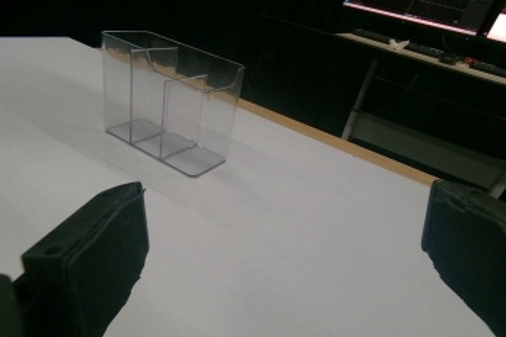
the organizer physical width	13.1cm.
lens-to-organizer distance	26.6cm.
